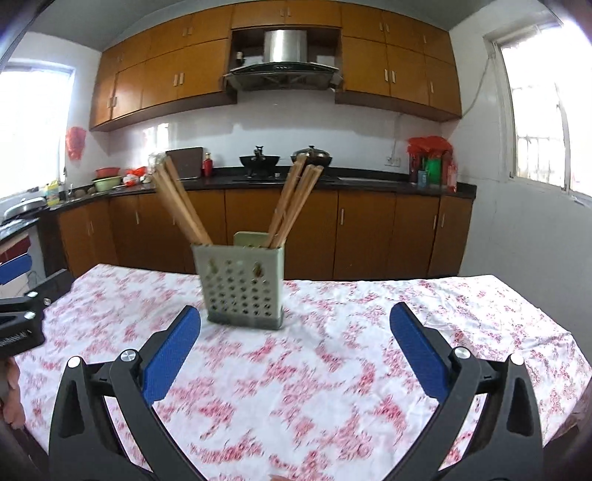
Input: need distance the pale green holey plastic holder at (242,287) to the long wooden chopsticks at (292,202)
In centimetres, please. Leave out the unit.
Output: 15.2
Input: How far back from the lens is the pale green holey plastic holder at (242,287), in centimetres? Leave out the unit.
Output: 32.8
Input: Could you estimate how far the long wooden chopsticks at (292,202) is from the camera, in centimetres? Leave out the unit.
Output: 26.1
